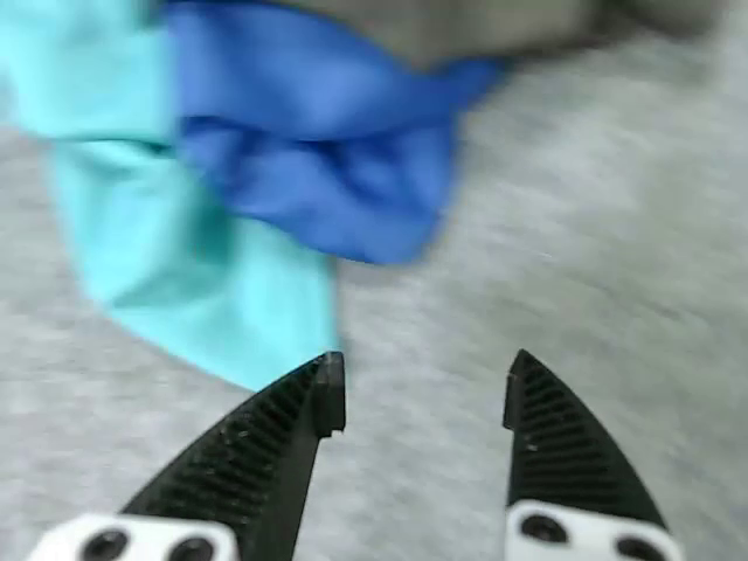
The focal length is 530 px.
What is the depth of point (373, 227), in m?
0.185
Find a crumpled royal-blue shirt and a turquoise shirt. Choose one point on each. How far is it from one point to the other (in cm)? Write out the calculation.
Crumpled royal-blue shirt: pixel (317, 152), depth ~ 18.2 cm
Turquoise shirt: pixel (177, 270), depth ~ 18.6 cm
Difference across the image ~ 6.4 cm
Depth difference = 18.6 - 18.2 = 0.4 cm
Total distance = sqrt(difference across the image**2 + depth difference**2) = sqrt(6.4**2 + 0.4**2) = 6.4 cm
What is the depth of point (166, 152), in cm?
18.3
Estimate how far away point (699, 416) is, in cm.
20.3
